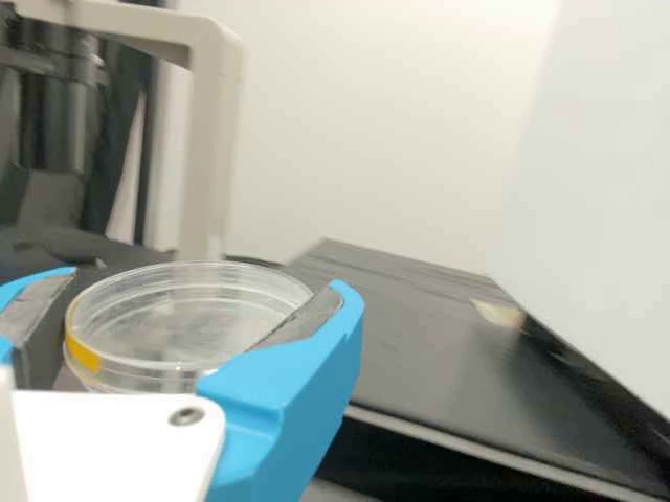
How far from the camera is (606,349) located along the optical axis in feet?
1.169

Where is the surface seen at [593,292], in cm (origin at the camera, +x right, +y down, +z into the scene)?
(21.0, 3.4, 38.6)

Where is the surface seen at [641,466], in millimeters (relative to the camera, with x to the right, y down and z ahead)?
(202, 143, 310)

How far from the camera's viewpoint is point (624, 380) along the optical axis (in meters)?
0.331

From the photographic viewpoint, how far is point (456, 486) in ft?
1.000

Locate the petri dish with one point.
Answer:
(177, 345)

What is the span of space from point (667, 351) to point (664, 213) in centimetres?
9.3

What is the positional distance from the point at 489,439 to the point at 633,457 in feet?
0.338

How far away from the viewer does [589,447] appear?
326mm

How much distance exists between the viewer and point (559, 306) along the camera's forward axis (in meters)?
0.435

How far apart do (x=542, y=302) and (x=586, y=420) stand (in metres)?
0.132

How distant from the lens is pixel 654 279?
318 millimetres

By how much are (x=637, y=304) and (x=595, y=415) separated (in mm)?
102

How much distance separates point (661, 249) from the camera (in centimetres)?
31.7

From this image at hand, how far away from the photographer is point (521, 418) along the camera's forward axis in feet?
1.143
